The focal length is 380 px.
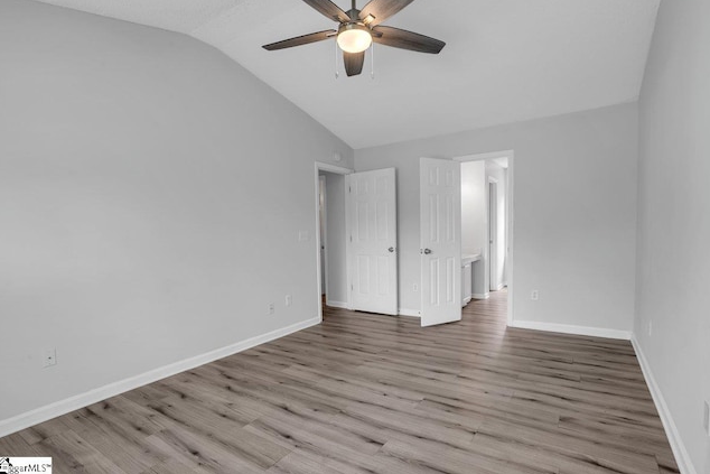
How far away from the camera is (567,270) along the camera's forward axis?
4.18 metres

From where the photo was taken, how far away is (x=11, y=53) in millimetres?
2428

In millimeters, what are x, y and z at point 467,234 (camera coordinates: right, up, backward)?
(1988, 39, -6648)

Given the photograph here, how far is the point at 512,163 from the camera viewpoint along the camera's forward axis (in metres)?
4.44

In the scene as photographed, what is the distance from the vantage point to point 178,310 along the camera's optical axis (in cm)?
338

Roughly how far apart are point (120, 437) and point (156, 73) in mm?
2776

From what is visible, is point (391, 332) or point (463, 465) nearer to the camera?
point (463, 465)

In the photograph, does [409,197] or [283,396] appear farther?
[409,197]

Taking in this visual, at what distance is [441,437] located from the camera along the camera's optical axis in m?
2.21

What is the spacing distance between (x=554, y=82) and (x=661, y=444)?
3.06m

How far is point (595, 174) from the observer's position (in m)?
3.99

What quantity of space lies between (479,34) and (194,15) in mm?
2351

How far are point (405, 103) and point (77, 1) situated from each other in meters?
3.02

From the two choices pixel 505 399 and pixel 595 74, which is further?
pixel 595 74

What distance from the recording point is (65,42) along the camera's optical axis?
2672mm

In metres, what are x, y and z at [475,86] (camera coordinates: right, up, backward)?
(1.23, 1.53, -3.84)

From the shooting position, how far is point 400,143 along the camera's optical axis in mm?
5188

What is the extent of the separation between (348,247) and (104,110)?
3.44 metres

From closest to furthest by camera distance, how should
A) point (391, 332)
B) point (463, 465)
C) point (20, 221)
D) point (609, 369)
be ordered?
1. point (463, 465)
2. point (20, 221)
3. point (609, 369)
4. point (391, 332)

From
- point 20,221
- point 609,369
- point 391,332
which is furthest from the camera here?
point 391,332

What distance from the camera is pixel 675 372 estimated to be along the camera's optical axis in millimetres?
2078

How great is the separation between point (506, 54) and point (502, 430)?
3.00 metres

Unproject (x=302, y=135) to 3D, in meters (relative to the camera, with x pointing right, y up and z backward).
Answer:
(-0.65, 1.26, -4.66)
